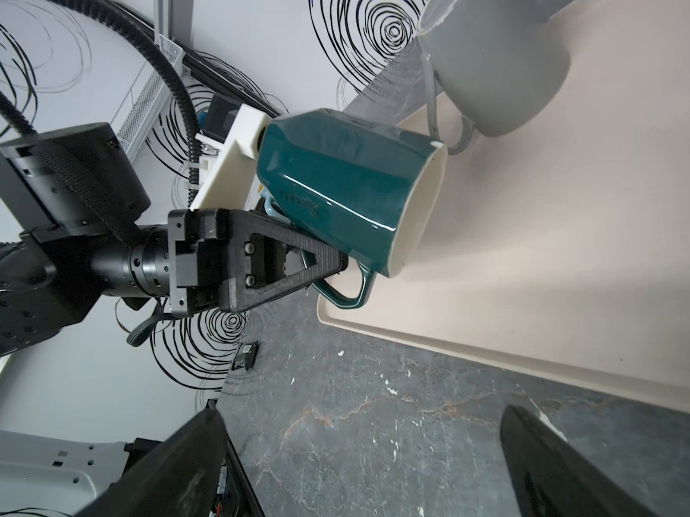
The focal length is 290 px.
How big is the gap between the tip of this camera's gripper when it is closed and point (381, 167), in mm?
110

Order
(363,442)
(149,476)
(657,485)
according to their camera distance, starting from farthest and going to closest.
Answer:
(363,442) → (657,485) → (149,476)

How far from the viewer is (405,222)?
0.517 feet

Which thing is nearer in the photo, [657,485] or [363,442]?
[657,485]

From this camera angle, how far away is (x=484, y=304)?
0.202 meters

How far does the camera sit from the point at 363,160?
15.5cm

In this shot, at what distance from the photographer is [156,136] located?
0.748 meters

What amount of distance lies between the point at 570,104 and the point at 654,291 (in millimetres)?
140

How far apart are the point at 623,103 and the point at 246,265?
0.859 feet

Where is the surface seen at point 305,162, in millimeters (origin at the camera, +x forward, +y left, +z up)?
(171, 23, 53)

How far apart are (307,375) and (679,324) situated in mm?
350

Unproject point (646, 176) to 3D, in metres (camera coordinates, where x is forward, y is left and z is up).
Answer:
(0.147, -0.164, 0.041)

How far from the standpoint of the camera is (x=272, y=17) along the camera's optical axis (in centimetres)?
63.5

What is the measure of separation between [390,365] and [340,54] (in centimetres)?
64.9

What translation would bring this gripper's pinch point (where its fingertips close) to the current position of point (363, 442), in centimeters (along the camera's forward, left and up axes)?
(16.1, -1.1, -10.2)

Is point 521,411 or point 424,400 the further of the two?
point 424,400

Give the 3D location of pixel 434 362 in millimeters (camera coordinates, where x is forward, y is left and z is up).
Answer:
(223, -71, -76)

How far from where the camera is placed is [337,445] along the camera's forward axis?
0.935 ft

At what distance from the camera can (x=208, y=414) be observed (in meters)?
0.089

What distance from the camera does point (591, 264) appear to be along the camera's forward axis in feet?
0.507

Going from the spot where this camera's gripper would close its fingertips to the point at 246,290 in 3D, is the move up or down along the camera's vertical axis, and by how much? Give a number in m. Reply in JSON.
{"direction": "up", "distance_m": 0.030}

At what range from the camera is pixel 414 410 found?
223 mm

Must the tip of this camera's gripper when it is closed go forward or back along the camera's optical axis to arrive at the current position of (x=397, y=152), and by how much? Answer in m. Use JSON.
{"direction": "forward", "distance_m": 0.056}

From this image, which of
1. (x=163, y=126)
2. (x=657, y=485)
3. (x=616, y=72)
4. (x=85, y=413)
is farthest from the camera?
(x=163, y=126)

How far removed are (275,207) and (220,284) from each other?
0.064 metres

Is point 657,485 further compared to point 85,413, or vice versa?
point 85,413

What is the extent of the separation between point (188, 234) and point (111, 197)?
69 mm
